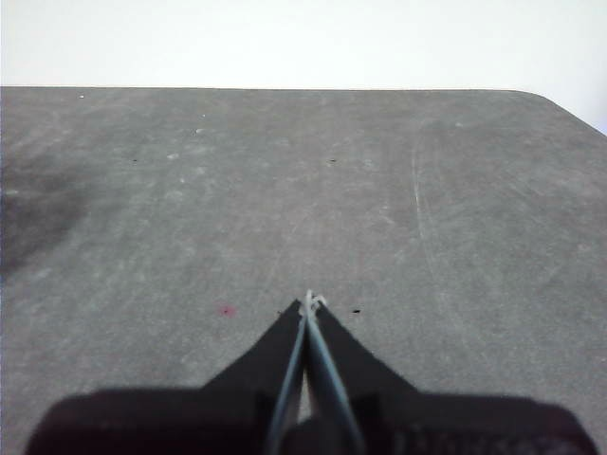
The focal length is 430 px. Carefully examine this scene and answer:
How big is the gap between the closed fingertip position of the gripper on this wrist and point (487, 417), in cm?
8.2

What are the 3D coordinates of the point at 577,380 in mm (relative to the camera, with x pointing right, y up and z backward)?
(157, -91, -253)

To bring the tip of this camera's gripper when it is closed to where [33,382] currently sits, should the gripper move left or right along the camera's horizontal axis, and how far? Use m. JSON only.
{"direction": "left", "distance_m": 0.158}

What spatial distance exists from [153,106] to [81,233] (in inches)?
12.81

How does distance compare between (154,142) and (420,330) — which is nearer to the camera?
(420,330)

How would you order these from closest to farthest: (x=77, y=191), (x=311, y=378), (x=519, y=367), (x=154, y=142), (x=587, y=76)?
(x=311, y=378) < (x=519, y=367) < (x=77, y=191) < (x=154, y=142) < (x=587, y=76)

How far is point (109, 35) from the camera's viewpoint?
65.4 cm

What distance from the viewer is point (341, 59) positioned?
0.68 metres

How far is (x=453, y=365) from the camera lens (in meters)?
0.26

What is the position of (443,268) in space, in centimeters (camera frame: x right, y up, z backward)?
(10.3, -3.3, -33.5)

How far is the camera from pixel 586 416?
0.767 ft

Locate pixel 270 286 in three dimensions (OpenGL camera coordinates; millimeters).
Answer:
(-30, -45, -314)

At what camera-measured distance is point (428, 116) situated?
2.048 feet

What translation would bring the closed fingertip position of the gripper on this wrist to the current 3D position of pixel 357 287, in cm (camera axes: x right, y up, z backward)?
(3.4, -2.0, -18.2)

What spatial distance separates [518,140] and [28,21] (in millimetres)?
720

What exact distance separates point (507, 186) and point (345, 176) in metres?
0.17

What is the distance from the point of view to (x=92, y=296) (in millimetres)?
302

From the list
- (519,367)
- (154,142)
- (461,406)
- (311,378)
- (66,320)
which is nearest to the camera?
(461,406)

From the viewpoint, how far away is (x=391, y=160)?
0.49 metres

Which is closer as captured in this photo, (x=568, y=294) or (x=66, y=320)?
(x=66, y=320)

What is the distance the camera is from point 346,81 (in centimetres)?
70.4

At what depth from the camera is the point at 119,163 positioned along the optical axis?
0.47 m

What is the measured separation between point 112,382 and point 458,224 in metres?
0.30

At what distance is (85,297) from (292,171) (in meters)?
0.24

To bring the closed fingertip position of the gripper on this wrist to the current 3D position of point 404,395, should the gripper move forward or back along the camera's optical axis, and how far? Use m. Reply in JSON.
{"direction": "back", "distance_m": 0.076}

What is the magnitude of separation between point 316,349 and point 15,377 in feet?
0.76

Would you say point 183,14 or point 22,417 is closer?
point 22,417
